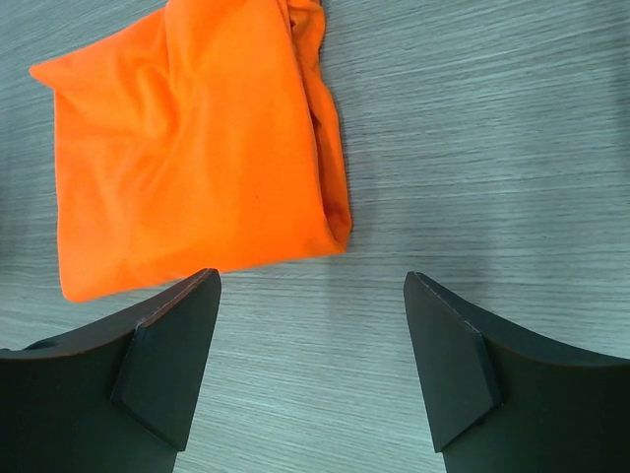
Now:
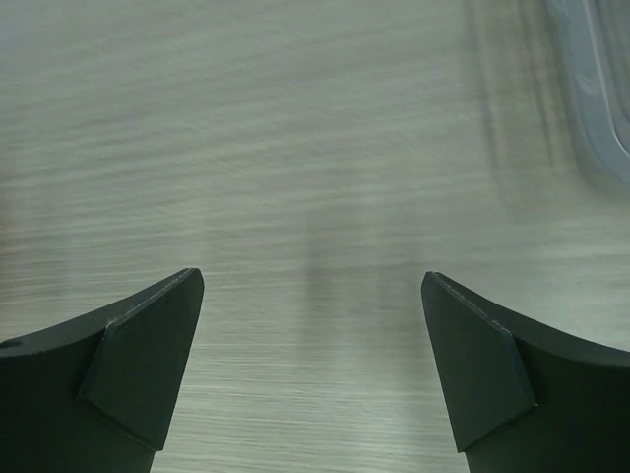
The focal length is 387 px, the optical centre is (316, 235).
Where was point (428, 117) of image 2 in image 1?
[529, 80]
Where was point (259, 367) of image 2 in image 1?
[299, 387]
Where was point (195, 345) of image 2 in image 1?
[232, 353]
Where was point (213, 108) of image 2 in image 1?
hidden
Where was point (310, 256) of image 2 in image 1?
[361, 264]
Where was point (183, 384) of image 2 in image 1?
[221, 394]
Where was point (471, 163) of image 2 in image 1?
[591, 147]
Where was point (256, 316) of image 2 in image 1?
[297, 330]
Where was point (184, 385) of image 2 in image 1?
[222, 395]
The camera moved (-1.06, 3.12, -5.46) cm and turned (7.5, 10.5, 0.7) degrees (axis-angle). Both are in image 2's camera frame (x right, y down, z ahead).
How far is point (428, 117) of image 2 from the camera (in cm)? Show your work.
Match in image 1: (529, 80)
Lens distortion: small
With the camera's turn undone = (529, 80) rotated by (-7.5, -10.5, -0.7) degrees = (436, 144)
Shift in y = 144 - 117 = 27 px
Pixels from centre = 144 - 235 = -91 px
Depth = (focal length × move down - pixels from centre × move ahead) / shift = (387 × 3.12 - (-91) × (-5.46)) / 27 = (1207.44 - 496.86) / 27 = 710.58 / 27 = 26.3 cm
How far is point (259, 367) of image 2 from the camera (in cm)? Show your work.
Match in image 1: (299, 387)
Lens distortion: small
With the camera's turn undone = (299, 387) rotated by (-7.5, -10.5, -0.7) degrees = (225, 455)
Shift in y = 455 - 367 = 88 px
Pixels from centre = 455 - 235 = 220 px
Depth = (focal length × move down - pixels from centre × move ahead) / shift = (387 × 3.12 - 220 × (-5.46)) / 88 = (1207.44 - (-1201.2)) / 88 = 2408.64 / 88 = 27.4 cm
